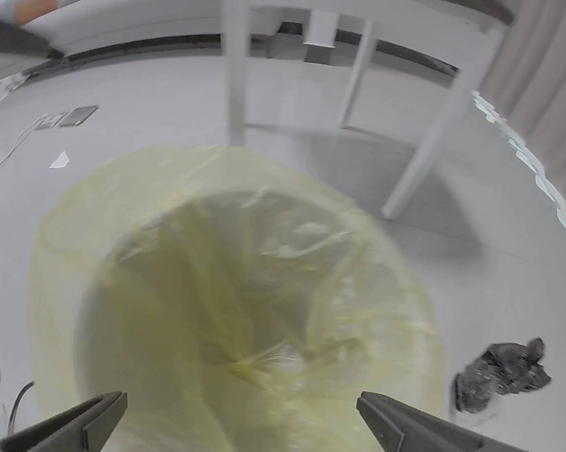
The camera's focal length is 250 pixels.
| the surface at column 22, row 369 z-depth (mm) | 228 |
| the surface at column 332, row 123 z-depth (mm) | 783 |
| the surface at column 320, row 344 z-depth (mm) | 221 |
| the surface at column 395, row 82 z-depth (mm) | 1223 |
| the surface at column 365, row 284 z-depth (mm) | 177 |
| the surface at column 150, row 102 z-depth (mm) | 791 |
